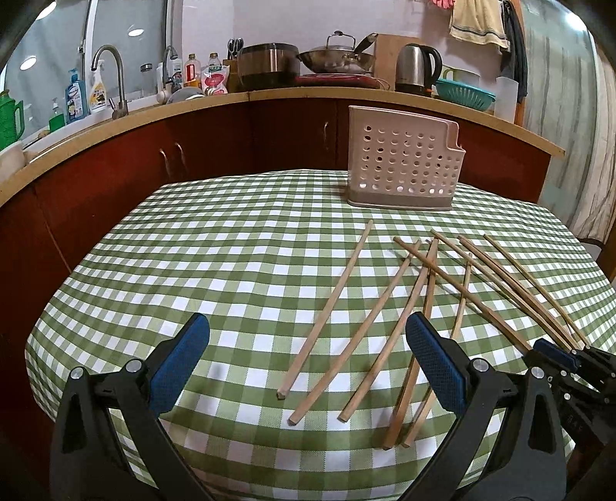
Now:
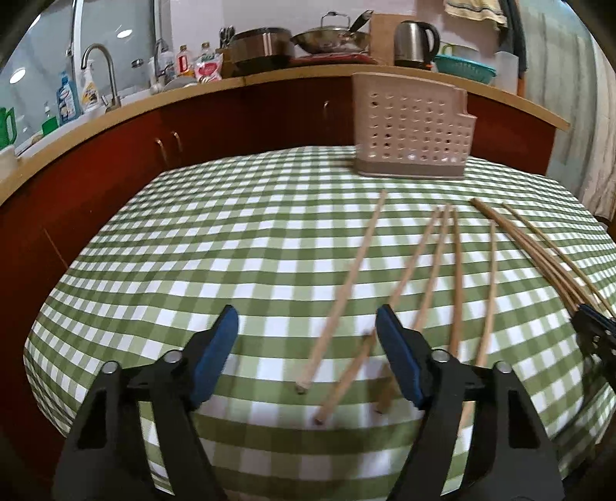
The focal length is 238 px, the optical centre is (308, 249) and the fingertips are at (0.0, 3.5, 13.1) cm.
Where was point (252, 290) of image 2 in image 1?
[244, 310]
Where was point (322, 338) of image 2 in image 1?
[300, 355]
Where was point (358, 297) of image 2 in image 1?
[335, 322]
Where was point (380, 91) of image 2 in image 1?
[373, 125]
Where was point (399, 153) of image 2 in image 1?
[388, 185]
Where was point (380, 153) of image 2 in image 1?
[370, 185]
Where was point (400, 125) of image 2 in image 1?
[391, 158]
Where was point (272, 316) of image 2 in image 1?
[260, 334]
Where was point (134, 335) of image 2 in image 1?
[140, 342]
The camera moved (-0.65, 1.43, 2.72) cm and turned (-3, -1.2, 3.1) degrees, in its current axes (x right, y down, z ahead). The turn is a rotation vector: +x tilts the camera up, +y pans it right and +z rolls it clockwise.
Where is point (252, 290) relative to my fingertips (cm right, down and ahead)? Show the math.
Same point in image 1: (244, 310)
Lens distortion: too large to triangulate
Depth by eye ≈ 17.2 cm
Right of the camera ≈ -4.2 cm
Down from the camera ≈ 3.1 cm
From the fingertips = (right, down, depth) - fingertips = (-4.2, 3.1, 17.2) - (0.0, 3.5, 13.1) = (-4.2, -0.4, 4.1) cm
Is that point where the fingertips would close? no
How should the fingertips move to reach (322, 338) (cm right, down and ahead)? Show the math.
Same point in image 1: (300, 355)
Lens distortion: small
Without the rotation = (300, 355) rotated by (3, 1.2, -3.1) degrees = (310, 341)
Disparity in x = 310 - 322 = -12 px
Pixels from centre = 310 - 308 = 2 px
Depth = (focal length · move right - pixels from centre · move ahead) / disparity = (238 · (-0.65) - 2 · 2.72) / (-12) = (-154.7 - 5.44) / (-12) = -160.14 / (-12) = 13.3 cm
Right of the camera ≈ 0.8 cm
Down from the camera ≈ 5.3 cm
From the fingertips = (right, down, depth) - fingertips = (0.8, 5.3, 13.3) - (0.0, 3.5, 13.1) = (0.8, 1.8, 0.2) cm
Is that point where the fingertips would close? maybe
